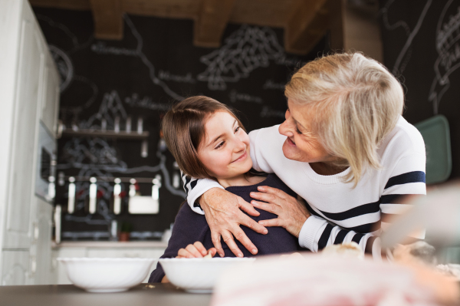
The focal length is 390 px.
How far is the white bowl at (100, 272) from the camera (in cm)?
60.7
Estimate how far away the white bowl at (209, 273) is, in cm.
59.1
